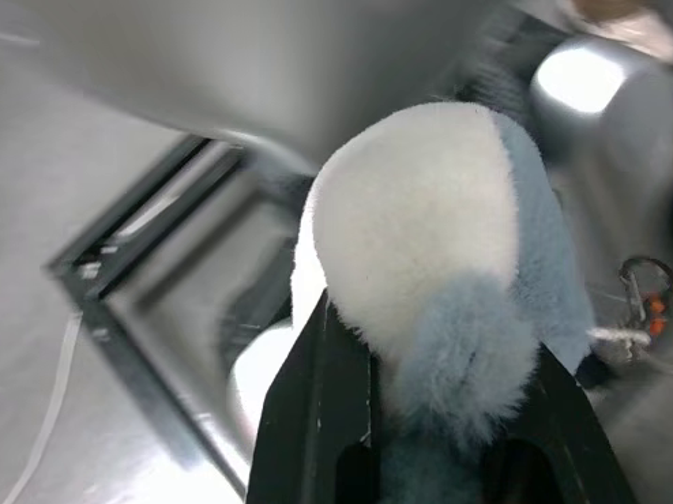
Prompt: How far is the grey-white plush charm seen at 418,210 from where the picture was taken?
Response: I'd estimate 7.7 cm.

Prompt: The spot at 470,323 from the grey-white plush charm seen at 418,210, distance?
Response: roughly 1.9 cm

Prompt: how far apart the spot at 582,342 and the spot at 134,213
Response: Just about 93.4 cm.

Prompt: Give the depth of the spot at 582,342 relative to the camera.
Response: Its depth is about 9.0 cm.

